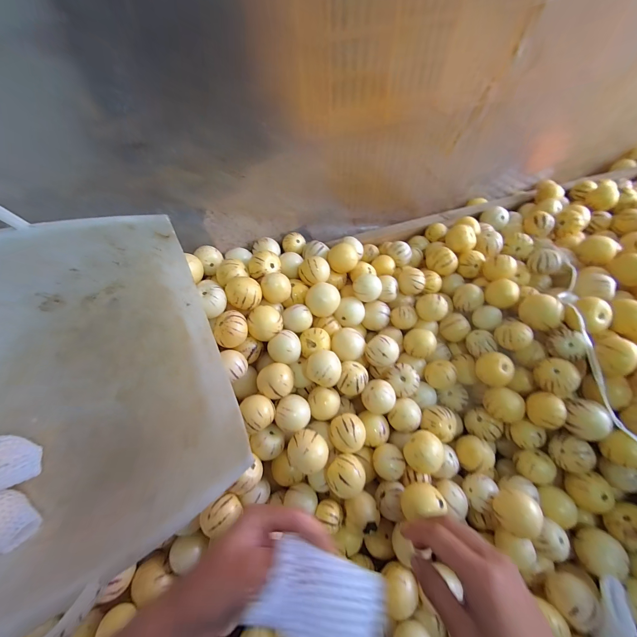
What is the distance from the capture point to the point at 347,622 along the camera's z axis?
0.588ft

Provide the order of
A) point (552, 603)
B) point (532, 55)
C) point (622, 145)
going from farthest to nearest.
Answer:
1. point (622, 145)
2. point (532, 55)
3. point (552, 603)

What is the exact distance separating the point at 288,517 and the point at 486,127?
0.610 m

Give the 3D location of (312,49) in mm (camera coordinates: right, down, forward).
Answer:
(-8, -358, 381)

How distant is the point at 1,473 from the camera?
329mm

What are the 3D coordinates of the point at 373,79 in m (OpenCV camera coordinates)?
(0.083, -0.359, 0.428)

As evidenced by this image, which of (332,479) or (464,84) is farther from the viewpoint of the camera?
(464,84)

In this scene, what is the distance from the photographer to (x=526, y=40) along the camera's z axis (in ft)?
1.197

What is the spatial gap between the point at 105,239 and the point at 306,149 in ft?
1.076

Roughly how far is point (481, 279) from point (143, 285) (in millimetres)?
540

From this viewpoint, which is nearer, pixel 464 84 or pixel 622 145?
pixel 464 84

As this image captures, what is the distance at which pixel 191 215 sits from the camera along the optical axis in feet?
1.404

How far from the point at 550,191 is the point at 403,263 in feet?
1.169

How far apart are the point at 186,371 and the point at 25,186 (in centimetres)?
118.9

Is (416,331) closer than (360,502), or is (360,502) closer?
(360,502)

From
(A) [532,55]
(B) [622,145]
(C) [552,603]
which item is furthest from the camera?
(B) [622,145]

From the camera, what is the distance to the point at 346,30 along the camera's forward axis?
0.373 m

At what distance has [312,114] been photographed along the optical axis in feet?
1.445

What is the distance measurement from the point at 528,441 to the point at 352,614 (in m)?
0.346

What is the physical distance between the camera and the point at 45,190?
106.5cm

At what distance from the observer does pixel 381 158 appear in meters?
0.542

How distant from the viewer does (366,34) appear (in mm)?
384

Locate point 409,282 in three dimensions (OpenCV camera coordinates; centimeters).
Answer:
(15.4, -6.0, 48.4)
